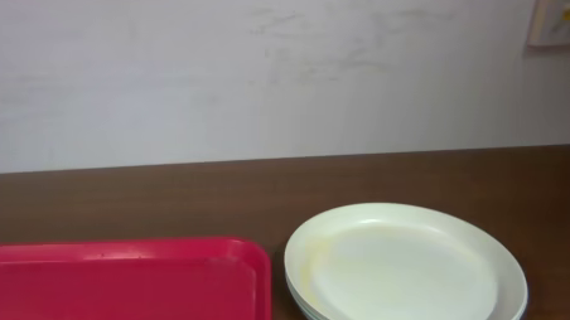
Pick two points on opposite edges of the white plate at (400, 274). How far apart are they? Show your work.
Actual size ≈ 18.3 cm
Edges: (288, 277), (523, 277)
Apparent size = 523 - 288 = 235 px
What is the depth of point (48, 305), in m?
0.37
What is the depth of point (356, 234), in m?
0.41
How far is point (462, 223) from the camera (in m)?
0.38
